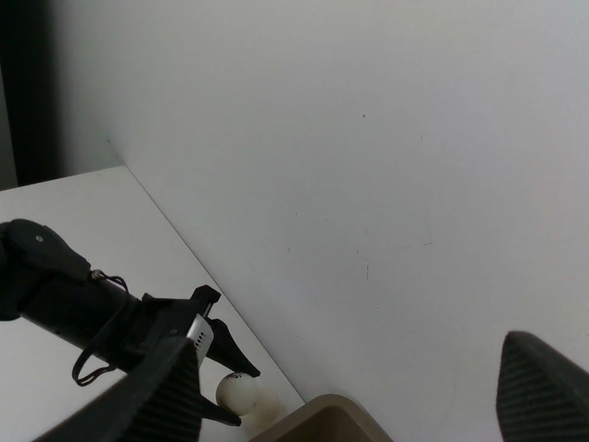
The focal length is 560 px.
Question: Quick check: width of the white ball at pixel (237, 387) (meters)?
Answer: 0.041 meters

